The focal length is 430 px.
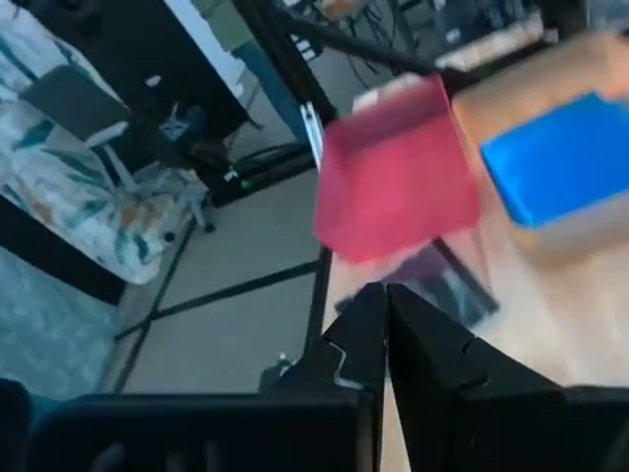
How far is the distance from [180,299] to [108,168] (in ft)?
2.901

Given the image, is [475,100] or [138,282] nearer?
[475,100]

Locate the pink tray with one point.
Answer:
[395, 184]

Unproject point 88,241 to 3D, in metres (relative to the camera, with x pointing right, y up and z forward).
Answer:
(-1.287, -0.033, 2.551)

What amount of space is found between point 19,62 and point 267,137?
1.500 metres

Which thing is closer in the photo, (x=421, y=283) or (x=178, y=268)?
(x=421, y=283)

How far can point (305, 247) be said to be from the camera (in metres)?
2.087

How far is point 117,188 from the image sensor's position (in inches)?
108.57

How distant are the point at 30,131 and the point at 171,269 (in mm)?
1046

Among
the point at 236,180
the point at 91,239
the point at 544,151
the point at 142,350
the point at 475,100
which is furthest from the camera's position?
the point at 91,239

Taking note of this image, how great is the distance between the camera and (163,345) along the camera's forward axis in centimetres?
217.0

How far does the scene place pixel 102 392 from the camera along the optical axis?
2.159 metres

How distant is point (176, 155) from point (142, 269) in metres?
2.248

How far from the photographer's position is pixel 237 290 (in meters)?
2.145

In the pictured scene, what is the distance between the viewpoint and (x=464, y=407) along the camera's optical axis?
5.3cm

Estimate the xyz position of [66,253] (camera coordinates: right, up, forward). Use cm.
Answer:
(-131.3, -9.3, 237.6)

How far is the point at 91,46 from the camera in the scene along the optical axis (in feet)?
2.009

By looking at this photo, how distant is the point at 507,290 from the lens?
1.236 feet
